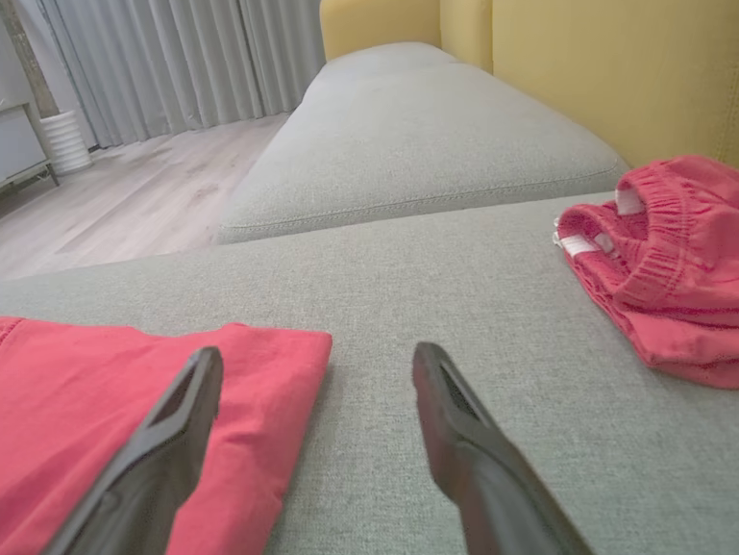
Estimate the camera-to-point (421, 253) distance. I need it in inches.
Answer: 13.8
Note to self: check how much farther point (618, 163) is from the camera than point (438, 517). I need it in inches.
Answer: 17.5
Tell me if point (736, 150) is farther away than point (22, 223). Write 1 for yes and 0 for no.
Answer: 0
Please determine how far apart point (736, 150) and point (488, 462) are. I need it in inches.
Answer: 23.2
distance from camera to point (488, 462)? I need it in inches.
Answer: 3.0
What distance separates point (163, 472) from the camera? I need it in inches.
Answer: 2.7
